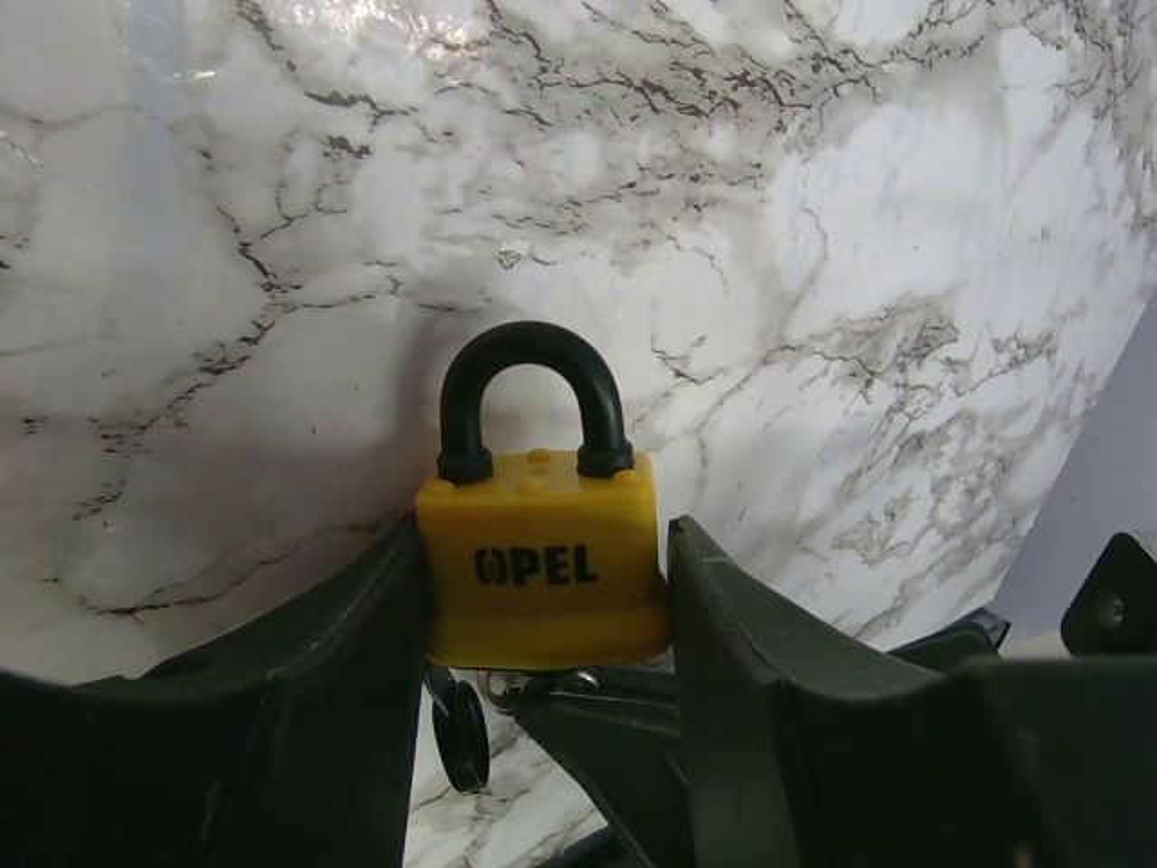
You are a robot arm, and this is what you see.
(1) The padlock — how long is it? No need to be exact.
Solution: 63 millimetres
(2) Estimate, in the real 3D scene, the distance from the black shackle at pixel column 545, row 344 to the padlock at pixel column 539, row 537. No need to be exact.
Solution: 34 millimetres
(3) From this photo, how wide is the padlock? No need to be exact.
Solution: 42 millimetres
